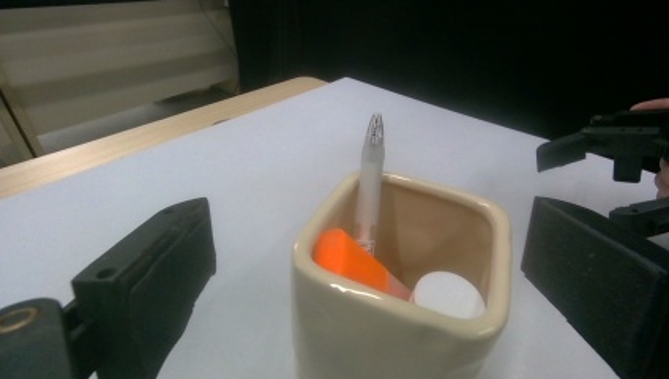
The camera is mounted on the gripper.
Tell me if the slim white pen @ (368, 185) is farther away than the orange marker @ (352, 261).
Yes
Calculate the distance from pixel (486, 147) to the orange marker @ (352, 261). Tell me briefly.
As the crow flies, pixel (486, 147) to the orange marker @ (352, 261) is 37.2 cm.
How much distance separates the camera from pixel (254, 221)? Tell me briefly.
The distance from the camera to pixel (254, 221) is 30.2 cm.
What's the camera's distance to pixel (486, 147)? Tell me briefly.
The depth of pixel (486, 147) is 44.4 cm.
